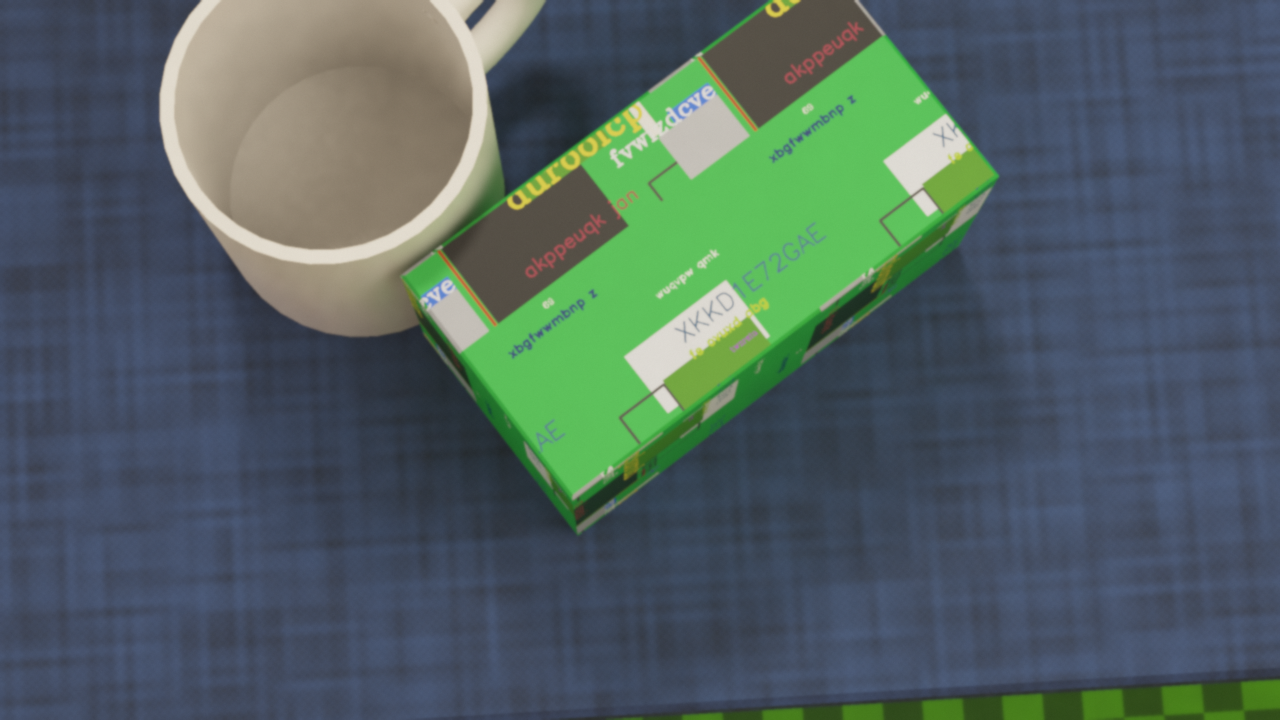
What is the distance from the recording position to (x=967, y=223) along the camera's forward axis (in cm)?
68.4

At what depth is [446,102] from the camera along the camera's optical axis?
720 mm

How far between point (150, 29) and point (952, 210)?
0.718 feet

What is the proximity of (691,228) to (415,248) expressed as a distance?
0.061m

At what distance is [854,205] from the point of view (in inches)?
25.11

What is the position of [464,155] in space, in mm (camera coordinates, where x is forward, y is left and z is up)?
(625, 38, 45)

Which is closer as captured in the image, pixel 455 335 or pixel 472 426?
pixel 455 335

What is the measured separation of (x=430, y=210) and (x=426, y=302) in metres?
0.023

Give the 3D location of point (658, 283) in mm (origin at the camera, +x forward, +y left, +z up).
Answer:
(635, -4, 17)

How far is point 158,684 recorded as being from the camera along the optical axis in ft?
2.296

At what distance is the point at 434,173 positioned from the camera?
28.21 inches

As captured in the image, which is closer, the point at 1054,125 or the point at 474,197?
the point at 474,197

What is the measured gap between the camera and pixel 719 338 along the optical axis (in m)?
0.633

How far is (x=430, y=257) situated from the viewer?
25.02 inches

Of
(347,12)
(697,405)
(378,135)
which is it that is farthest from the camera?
(378,135)

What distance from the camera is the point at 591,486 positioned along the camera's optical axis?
24.79 inches

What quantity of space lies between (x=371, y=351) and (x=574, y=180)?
9.9 cm
